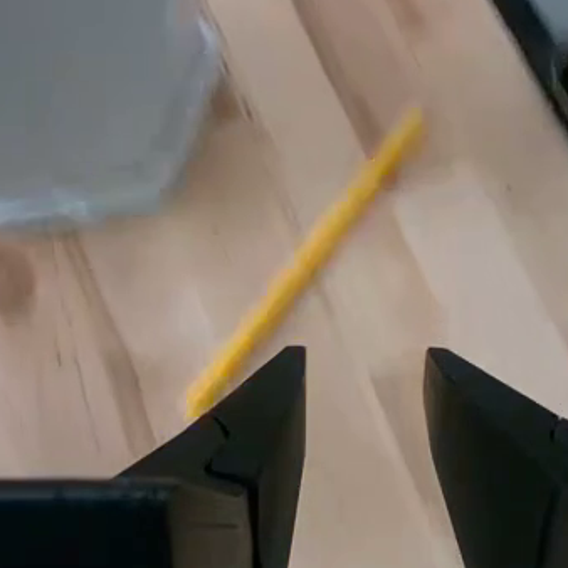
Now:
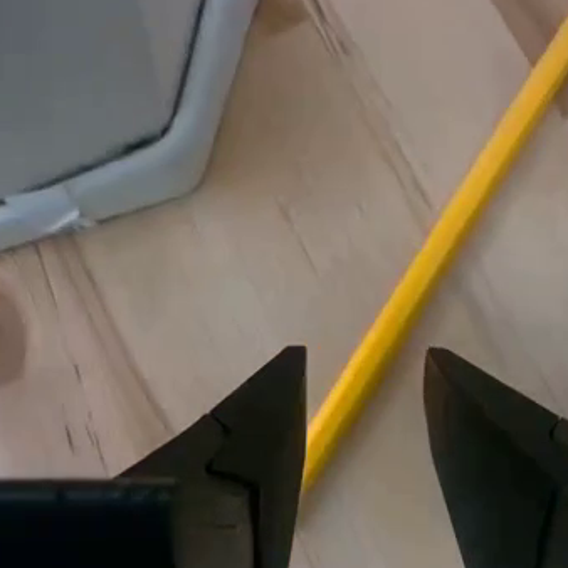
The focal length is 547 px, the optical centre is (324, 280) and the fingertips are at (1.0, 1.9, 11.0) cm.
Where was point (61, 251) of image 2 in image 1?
[66, 240]
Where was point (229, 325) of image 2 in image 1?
[174, 295]
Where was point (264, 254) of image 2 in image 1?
[200, 253]
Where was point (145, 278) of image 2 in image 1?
[121, 263]
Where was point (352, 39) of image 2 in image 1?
[266, 131]
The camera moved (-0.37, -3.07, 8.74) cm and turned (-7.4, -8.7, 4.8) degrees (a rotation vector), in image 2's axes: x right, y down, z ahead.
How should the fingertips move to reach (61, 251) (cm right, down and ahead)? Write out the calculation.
Match in image 1: (66, 240)
Lens distortion: small
Corrected for the turn = (66, 240) rotated by (7.4, 8.7, -4.8) degrees = (153, 190)
Disparity in x = 153 - 61 = 92 px
Pixels from centre = 153 - 324 = -171 px
Depth = (focal length × move right - pixels from centre × move ahead) / disparity = (547 × (-0.37) - (-171) × 8.74) / 92 = (-202.39 - (-1494.54)) / 92 = 1292.15 / 92 = 14.0 cm
Right of the camera = (x - centre x) × depth / focal length = (61 - 324) × 14.0 / 547 = -6.7 cm
Down from the camera = (y - centre y) × depth / focal length = (251 - 280) × 14.0 / 547 = -0.7 cm
From the fingertips = (right, down, depth) - fingertips = (-6.7, -0.7, 14.0) - (1.0, 1.9, 11.0) = (-7.7, -2.6, 3.0) cm
Is that point where the fingertips would close? no
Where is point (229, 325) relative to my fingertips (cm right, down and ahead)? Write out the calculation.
Match in image 1: (174, 295)
Lens distortion: small
Corrected for the turn = (174, 295) rotated by (7.4, 8.7, -4.8) degrees = (259, 233)
Disparity in y = 233 - 325 = -92 px
Pixels from centre = 233 - 280 = -47 px
Depth = (focal length × move down - pixels from centre × move ahead) / disparity = (547 × (-3.07) - (-47) × 8.74) / (-92) = (-1679.29 - (-410.78)) / (-92) = -1268.51 / (-92) = 13.8 cm
Right of the camera = (x - centre x) × depth / focal length = (229 - 324) × 13.8 / 547 = -2.4 cm
Down from the camera = (y - centre y) × depth / focal length = (325 - 280) × 13.8 / 547 = 1.1 cm
From the fingertips = (right, down, depth) - fingertips = (-2.4, 1.1, 13.8) - (1.0, 1.9, 11.0) = (-3.4, -0.8, 2.8) cm
Is that point where the fingertips would close? no
